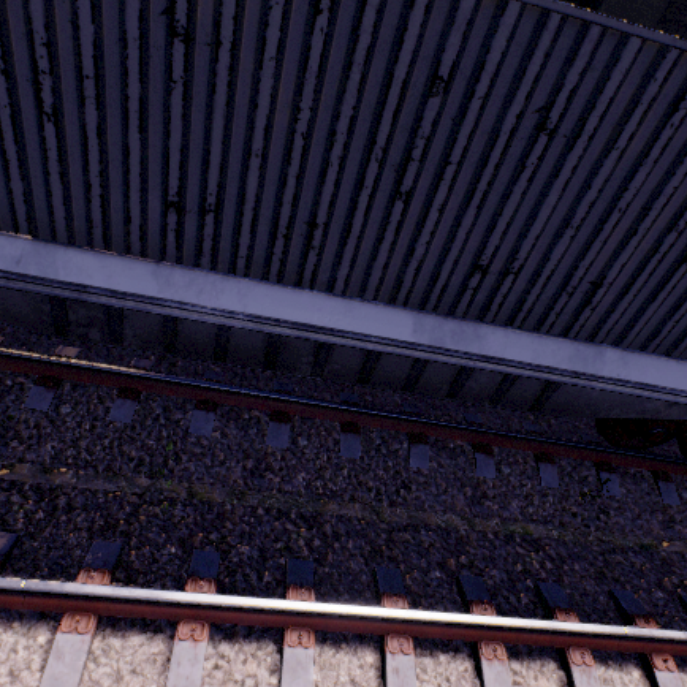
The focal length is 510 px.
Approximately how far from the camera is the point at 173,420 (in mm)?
5097

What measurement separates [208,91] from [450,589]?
4.41 metres

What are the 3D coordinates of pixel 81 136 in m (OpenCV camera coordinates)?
(-1.84, -1.45, 3.49)

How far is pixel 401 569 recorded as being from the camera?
456cm

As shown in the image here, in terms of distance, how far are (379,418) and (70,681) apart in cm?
344

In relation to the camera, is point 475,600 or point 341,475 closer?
point 475,600

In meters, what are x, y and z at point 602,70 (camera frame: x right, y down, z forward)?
(1.71, -1.81, 3.33)

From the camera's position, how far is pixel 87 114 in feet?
11.1

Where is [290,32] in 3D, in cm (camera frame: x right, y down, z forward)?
(-34, -196, 313)

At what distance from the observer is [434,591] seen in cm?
445

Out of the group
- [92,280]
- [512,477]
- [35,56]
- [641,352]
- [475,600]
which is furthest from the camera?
[512,477]

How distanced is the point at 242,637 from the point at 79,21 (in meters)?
4.29

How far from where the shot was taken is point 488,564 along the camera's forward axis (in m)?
4.84

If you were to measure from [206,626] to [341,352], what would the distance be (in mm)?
2401

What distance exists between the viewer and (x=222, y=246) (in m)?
4.08

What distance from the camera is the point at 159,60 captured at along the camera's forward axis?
10.5 ft

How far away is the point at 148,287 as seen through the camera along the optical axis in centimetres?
409

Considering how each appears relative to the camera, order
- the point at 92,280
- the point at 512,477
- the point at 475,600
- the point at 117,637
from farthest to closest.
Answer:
the point at 512,477, the point at 475,600, the point at 92,280, the point at 117,637

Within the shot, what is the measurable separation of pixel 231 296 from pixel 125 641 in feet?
8.60

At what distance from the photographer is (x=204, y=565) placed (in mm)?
4026

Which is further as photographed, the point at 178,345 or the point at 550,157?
the point at 178,345

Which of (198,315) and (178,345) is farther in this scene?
(178,345)

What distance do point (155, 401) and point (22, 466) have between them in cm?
126
